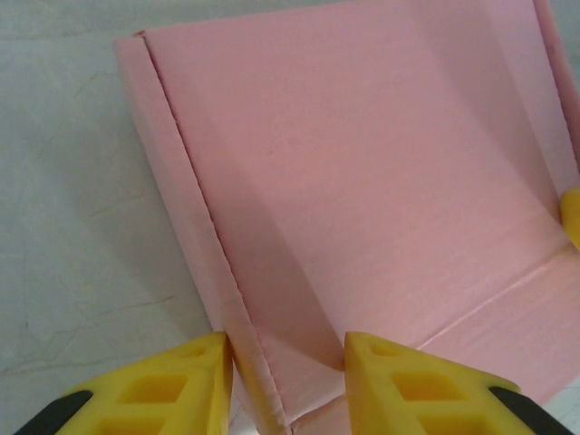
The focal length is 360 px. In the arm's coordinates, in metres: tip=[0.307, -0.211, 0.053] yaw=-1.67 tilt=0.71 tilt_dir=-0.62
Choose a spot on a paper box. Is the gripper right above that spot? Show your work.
Paper box: at (381, 163)
Where the gripper would land: (287, 353)
Offset right in the picture ≈ 0.027 m
Offset up in the picture ≈ 0.052 m
Picture right, in the arm's axes = (cos(yaw), sin(yaw)) = (cos(-1.67), sin(-1.67)) = (-0.099, -0.995)
Picture up, in the arm's axes = (-sin(yaw), cos(yaw)) = (0.995, -0.099)
Move = offset right × picture right + offset up × picture up = 0.027 × (-0.099, -0.995) + 0.052 × (0.995, -0.099) = (0.049, -0.032) m
New position = tip + move = (0.307, -0.211) + (0.049, -0.032) = (0.356, -0.243) m
Distance to move = √(0.049² + (-0.032)²) = 0.059 m
Lined up (within 0.02 m)? 0.059 ≥ 0.02, so no
